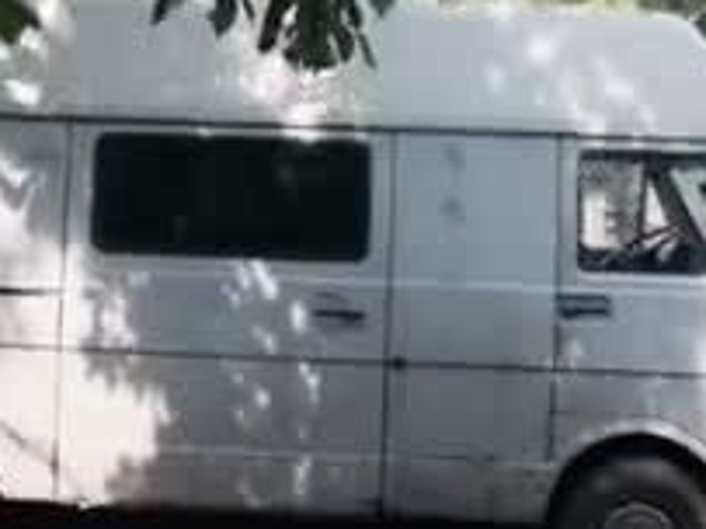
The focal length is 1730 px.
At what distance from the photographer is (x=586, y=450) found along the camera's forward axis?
25.8 ft

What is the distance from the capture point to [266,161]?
790cm

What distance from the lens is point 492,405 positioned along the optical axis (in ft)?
25.7

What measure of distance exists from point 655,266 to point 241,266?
186 centimetres

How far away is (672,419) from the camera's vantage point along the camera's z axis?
7.79 meters

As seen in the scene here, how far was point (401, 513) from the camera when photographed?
7.93m

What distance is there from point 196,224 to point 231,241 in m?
0.18

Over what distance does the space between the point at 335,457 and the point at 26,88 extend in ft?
7.21

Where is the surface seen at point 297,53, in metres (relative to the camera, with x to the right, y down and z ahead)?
(-0.13, -0.49, 3.99)

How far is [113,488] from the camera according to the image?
7.92 metres

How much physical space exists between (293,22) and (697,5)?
25179mm

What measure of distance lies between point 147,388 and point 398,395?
3.71 ft

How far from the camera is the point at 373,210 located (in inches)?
309

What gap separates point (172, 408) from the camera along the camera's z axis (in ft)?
25.8

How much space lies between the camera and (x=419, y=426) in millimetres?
7835

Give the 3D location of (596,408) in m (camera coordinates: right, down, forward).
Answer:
(1.07, 0.63, 7.78)

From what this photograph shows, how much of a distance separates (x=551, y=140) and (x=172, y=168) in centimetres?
173

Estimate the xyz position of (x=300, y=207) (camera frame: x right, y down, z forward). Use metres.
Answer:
(-0.24, -0.26, 7.88)
